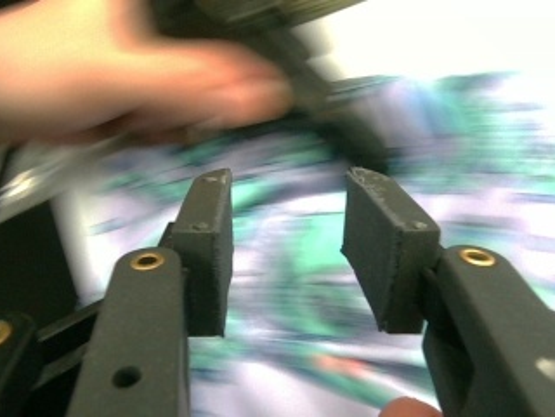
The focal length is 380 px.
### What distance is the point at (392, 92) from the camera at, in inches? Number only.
9.4

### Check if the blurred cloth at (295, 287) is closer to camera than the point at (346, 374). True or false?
false

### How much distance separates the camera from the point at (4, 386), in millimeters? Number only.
49

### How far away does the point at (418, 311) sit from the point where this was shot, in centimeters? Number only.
8.0

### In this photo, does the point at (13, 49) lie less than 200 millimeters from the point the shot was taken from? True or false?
true

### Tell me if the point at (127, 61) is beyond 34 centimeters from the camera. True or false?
false

